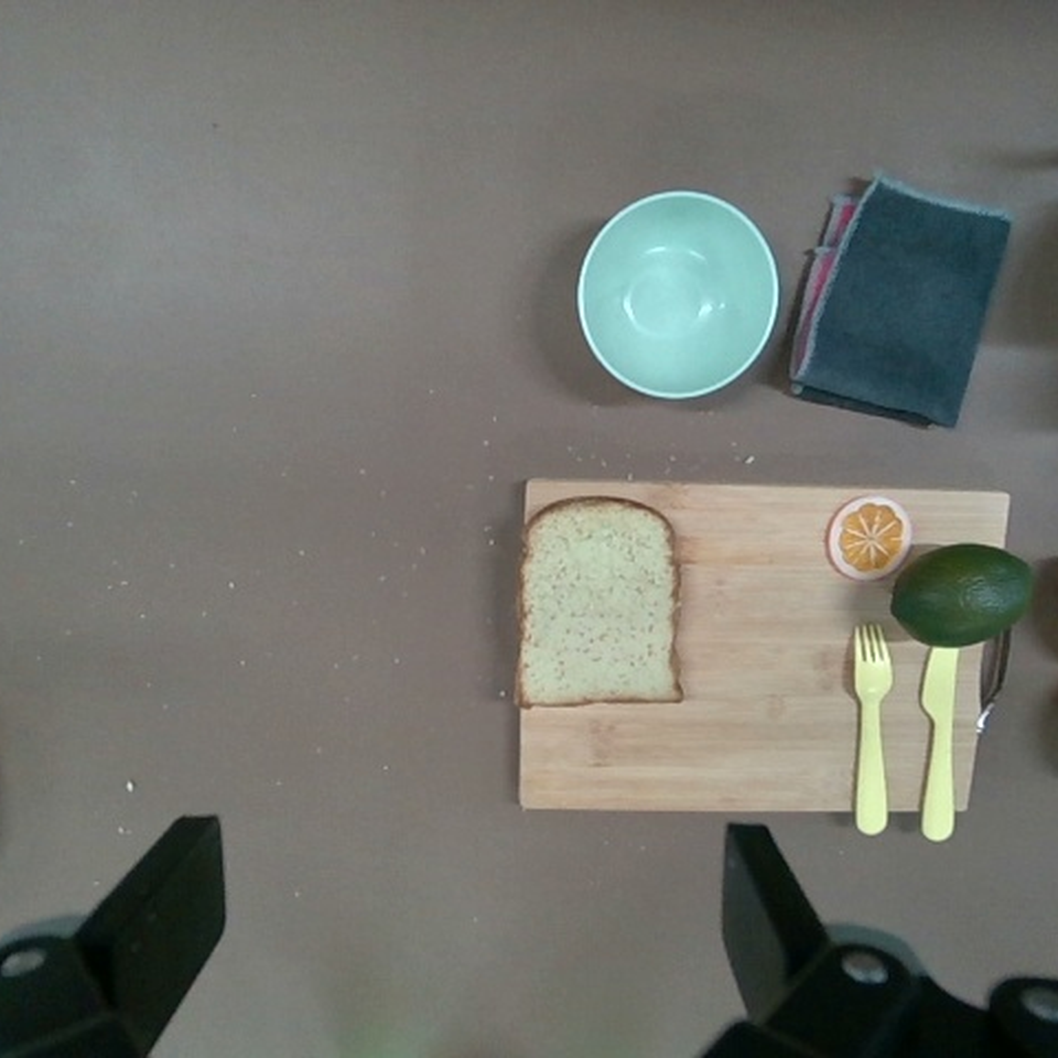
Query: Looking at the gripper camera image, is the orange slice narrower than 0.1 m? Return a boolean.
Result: true
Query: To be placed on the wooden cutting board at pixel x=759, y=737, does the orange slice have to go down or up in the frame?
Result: down
